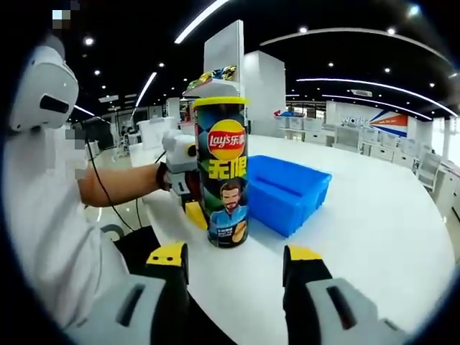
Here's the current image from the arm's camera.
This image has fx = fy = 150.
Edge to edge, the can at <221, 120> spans 56 millimeters.
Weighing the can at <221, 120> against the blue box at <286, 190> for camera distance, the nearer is the can.
